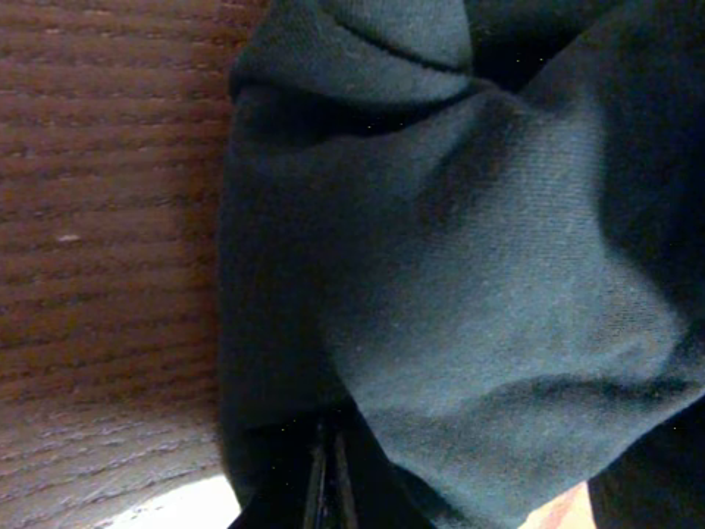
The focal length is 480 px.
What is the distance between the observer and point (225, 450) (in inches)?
3.39

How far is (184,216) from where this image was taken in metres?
0.073

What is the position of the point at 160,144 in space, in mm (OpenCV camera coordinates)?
(-28, -18, 68)

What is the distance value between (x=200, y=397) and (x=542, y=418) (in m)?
0.073

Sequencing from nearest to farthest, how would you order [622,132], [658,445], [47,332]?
[47,332] < [622,132] < [658,445]

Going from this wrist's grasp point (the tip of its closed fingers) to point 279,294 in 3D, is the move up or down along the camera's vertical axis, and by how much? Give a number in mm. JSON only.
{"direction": "up", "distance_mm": 29}

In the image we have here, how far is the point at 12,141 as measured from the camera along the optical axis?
0.189 feet

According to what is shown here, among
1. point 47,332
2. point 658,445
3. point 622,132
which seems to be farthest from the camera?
point 658,445

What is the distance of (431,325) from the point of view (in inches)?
3.23

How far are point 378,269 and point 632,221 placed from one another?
5.8cm

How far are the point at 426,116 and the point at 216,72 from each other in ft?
0.109

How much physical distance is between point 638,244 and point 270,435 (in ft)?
0.272

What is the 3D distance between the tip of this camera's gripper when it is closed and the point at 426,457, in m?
0.023

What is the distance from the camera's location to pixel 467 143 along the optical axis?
7.9 centimetres

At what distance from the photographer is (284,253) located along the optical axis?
0.245 ft

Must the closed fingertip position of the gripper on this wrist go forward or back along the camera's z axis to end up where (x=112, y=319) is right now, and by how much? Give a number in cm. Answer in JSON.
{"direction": "back", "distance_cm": 2.5}

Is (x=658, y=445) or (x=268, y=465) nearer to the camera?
(x=268, y=465)

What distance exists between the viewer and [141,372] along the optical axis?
7.5 centimetres

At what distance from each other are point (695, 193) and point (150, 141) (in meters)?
0.105

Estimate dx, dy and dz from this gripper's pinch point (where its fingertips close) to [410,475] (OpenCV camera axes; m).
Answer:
(0.019, 0.010, 0.004)

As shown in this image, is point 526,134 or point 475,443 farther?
point 475,443

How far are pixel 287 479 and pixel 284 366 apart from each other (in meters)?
0.019

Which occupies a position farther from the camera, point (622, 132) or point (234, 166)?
point (622, 132)

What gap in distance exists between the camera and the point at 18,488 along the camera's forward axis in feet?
0.224

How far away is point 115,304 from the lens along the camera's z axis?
70 millimetres

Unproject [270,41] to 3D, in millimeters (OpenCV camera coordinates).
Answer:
(-12, -32, 69)

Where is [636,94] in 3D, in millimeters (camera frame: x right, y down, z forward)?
(53, -32, 92)
